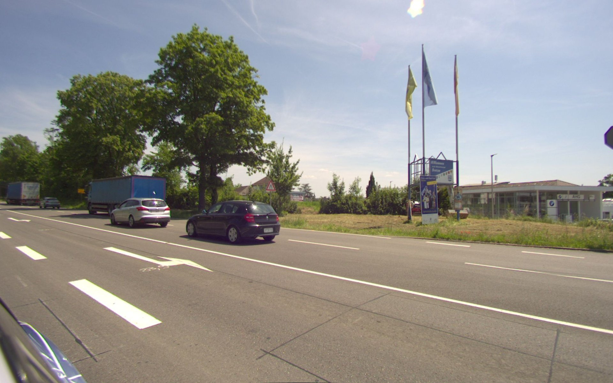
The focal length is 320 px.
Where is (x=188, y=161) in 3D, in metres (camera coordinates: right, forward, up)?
(-11.20, 31.55, 2.73)

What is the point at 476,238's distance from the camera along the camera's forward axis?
12426 mm

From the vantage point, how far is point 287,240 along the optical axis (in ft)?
37.2

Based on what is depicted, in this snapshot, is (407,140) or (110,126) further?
(110,126)

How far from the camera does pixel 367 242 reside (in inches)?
447

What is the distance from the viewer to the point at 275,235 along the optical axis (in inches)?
391

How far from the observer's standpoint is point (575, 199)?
59502mm

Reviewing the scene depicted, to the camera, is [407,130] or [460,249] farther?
[407,130]

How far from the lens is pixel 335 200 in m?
37.3

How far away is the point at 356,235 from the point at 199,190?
90.3ft

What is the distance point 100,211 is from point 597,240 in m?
32.5

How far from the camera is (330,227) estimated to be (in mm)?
16641

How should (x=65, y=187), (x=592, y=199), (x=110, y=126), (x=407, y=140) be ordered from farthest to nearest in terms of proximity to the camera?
(x=65, y=187) > (x=592, y=199) > (x=110, y=126) > (x=407, y=140)

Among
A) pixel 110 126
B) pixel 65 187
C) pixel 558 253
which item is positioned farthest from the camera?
pixel 65 187

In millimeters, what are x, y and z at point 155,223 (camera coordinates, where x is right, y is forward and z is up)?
(-7091, 15456, -1585)

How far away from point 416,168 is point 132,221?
736 inches

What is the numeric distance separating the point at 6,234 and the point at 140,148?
33.5 meters

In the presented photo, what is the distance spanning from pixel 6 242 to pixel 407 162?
870 inches

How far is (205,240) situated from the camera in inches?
431

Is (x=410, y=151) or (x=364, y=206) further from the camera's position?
(x=364, y=206)

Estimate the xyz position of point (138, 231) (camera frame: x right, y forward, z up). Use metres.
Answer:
(-7.18, 14.00, -1.76)

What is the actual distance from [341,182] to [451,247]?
27744 mm

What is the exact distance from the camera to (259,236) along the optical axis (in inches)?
379
